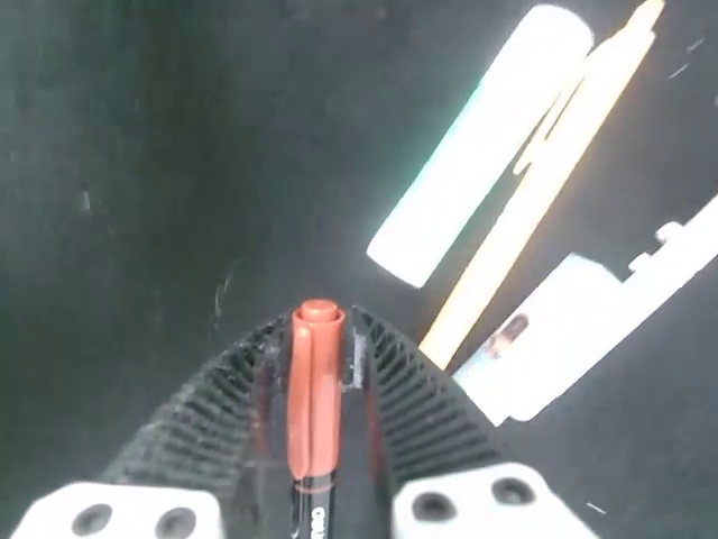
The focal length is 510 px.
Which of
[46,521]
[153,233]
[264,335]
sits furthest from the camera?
[153,233]

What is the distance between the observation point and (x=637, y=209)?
16.1 cm

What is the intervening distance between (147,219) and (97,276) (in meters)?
0.024

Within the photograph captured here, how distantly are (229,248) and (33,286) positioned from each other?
0.195ft

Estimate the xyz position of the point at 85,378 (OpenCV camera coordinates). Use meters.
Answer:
(-0.083, 0.036, 0.160)

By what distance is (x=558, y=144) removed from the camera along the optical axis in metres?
0.153

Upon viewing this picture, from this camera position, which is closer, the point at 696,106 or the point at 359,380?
the point at 359,380

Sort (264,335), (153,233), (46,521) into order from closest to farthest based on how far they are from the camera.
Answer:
(46,521), (264,335), (153,233)

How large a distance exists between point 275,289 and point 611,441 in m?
0.128

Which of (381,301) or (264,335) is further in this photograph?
(381,301)

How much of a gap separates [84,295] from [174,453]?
0.090m

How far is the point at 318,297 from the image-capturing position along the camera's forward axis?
0.160m

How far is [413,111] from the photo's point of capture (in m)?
0.151

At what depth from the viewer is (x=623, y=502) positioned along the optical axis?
0.183 m

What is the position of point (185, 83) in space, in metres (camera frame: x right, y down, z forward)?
(-0.048, -0.051, 0.145)

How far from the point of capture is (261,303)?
15.9 centimetres

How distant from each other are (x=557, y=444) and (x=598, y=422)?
1.6 cm

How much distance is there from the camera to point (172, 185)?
5.92 inches

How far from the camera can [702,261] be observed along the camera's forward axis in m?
0.166

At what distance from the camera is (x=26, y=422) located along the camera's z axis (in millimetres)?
161

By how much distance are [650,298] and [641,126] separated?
0.181 feet

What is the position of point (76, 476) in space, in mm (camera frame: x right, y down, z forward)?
(-90, 69, 166)

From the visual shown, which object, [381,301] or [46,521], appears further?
[381,301]
